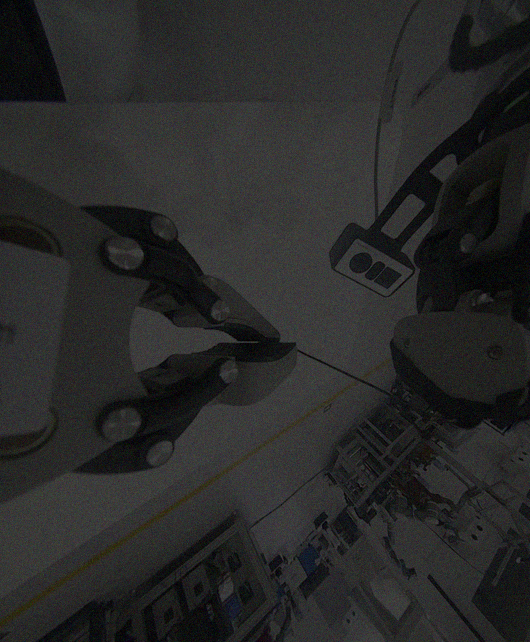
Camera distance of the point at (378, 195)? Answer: 37.5 cm
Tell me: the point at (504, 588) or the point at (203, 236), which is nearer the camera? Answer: The point at (203, 236)
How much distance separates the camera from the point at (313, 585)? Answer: 482.6 cm
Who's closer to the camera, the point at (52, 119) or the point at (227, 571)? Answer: The point at (52, 119)
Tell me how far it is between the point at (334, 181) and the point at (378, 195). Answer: 10.8 cm
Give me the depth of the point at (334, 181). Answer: 31.5 cm
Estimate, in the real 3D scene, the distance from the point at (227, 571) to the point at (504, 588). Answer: 485.1 cm
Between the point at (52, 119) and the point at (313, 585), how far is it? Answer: 722.9 cm
